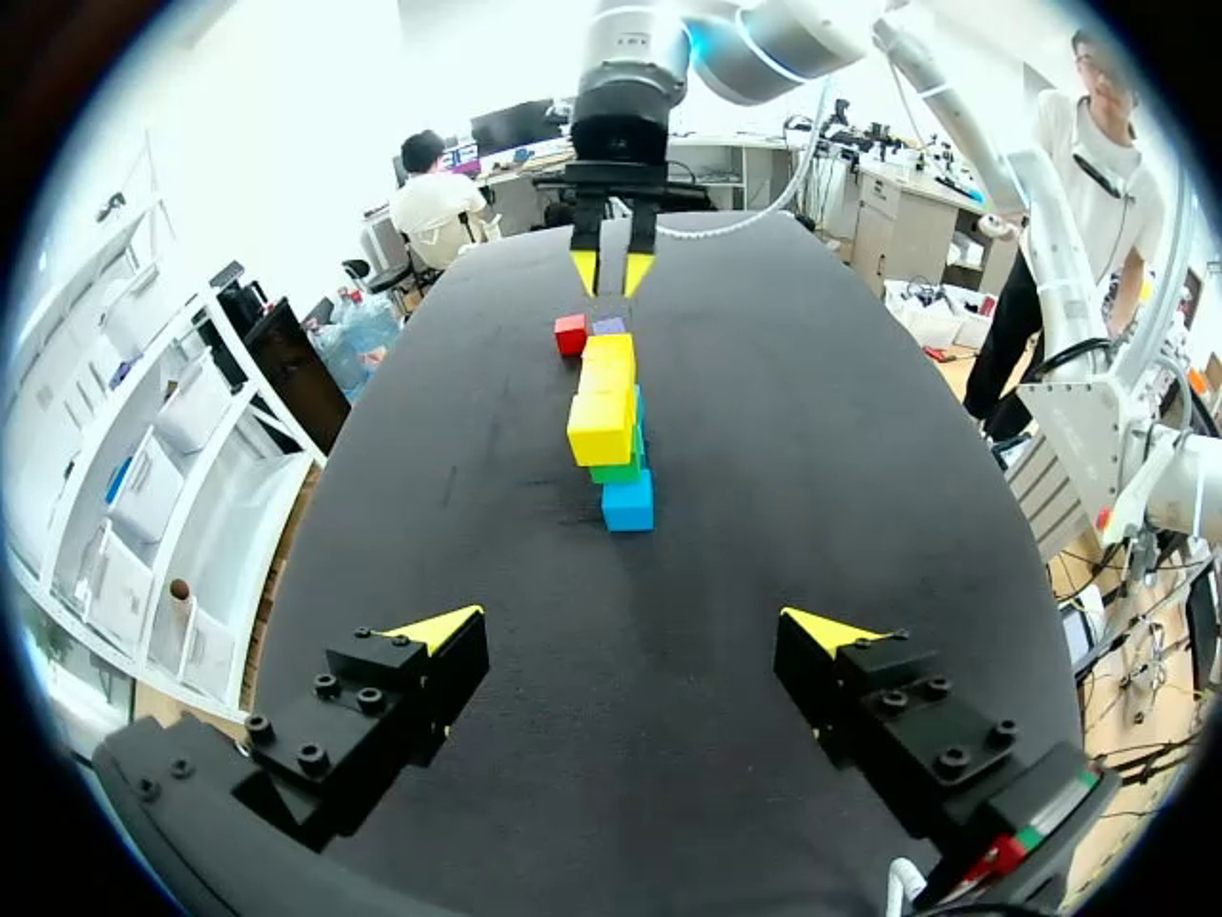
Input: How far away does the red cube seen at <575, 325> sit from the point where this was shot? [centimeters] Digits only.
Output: 38.5
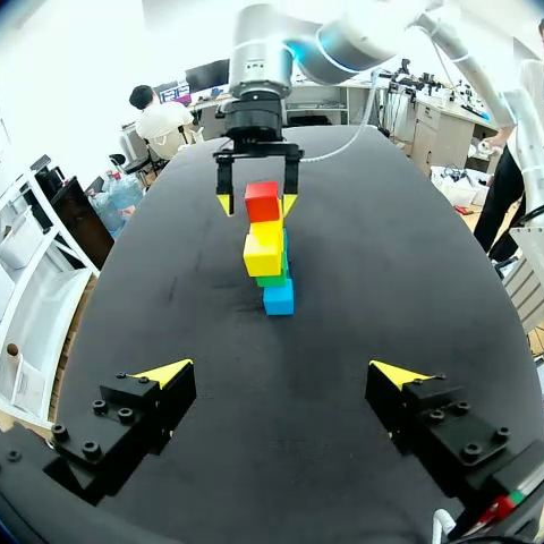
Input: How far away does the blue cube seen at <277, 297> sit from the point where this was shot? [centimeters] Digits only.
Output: 24.9
